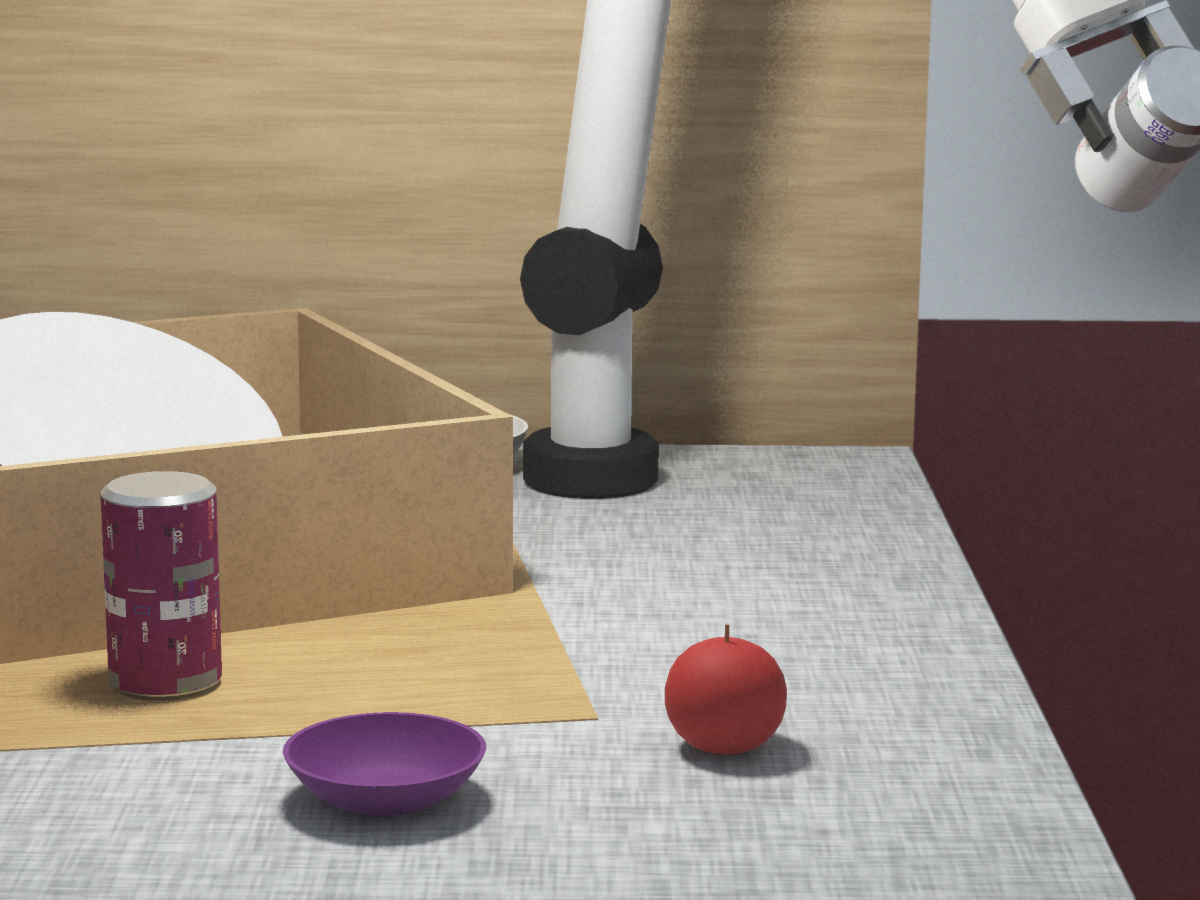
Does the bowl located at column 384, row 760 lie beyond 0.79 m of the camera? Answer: yes
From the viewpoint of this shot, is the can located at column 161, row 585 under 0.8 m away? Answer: no
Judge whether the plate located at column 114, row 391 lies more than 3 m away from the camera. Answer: no
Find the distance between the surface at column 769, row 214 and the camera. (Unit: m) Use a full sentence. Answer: The depth of the surface at column 769, row 214 is 2.05 m.
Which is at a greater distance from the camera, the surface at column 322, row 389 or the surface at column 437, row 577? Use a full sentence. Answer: Comparing the surface at column 437, row 577 and the surface at column 322, row 389, the more distant object is the surface at column 322, row 389.
